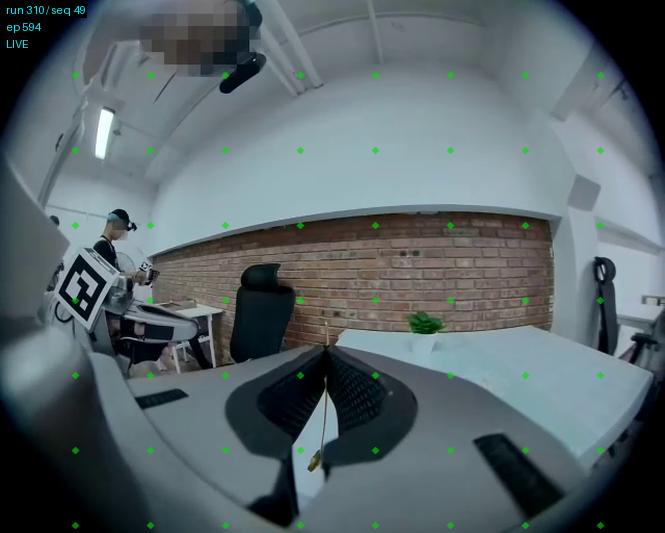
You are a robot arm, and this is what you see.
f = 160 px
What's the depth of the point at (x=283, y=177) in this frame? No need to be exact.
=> approximately 96 centimetres
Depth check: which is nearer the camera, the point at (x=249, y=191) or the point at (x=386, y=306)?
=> the point at (x=386, y=306)
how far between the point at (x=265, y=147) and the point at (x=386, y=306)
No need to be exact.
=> approximately 149 centimetres
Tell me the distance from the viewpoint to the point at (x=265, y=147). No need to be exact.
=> approximately 105 centimetres
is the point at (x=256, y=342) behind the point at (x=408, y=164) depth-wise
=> yes
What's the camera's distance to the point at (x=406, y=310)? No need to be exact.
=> approximately 80 centimetres
